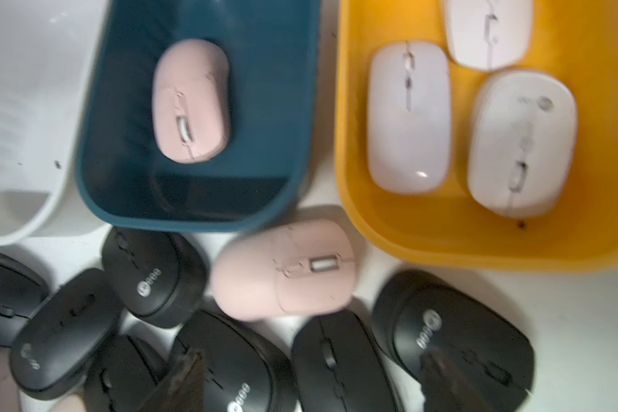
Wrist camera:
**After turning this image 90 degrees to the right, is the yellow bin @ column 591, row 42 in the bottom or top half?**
bottom

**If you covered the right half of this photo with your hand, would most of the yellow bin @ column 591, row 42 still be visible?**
no

